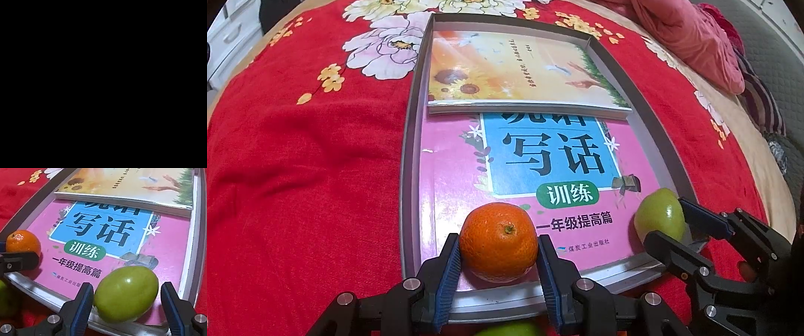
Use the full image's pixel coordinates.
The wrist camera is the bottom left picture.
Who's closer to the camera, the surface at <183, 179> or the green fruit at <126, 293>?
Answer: green fruit at <126, 293>
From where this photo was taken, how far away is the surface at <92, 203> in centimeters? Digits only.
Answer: 23.2
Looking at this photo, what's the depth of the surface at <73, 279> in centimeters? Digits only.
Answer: 16.5
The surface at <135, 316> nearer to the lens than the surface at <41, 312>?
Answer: yes
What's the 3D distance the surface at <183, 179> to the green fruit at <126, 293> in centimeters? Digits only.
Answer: 21.3
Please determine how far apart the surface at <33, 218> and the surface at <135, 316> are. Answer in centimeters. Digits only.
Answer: 20.2
